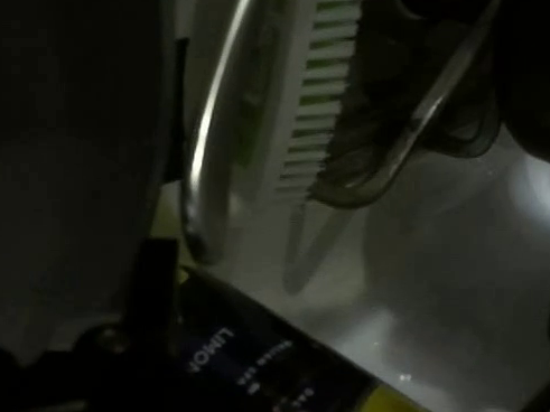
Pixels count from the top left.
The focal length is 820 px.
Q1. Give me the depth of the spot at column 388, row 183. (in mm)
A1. 331 mm

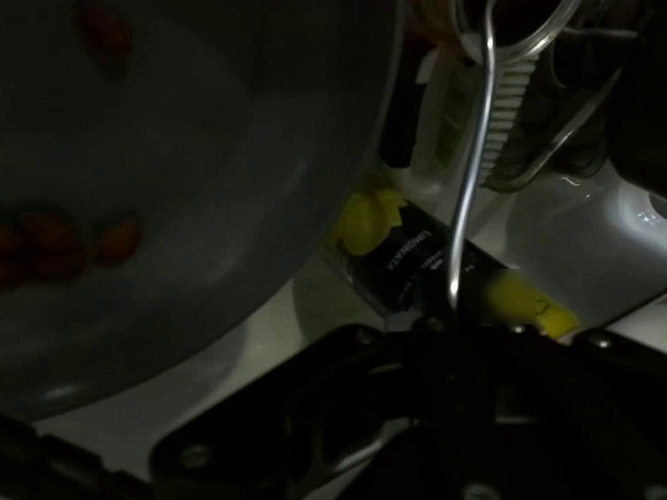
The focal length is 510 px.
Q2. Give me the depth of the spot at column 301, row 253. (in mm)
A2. 182 mm

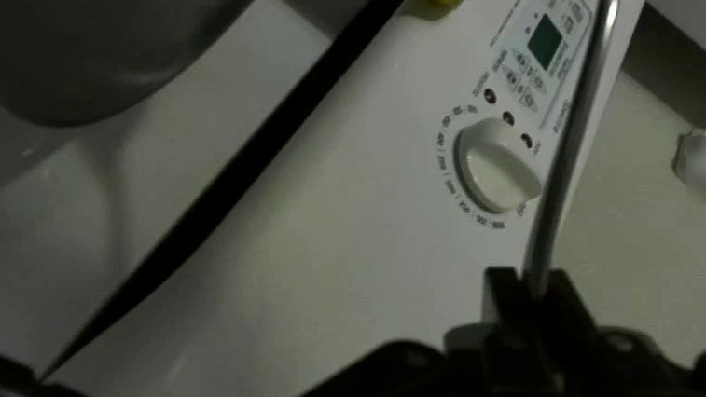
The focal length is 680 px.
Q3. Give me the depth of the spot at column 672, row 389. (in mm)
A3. 101 mm

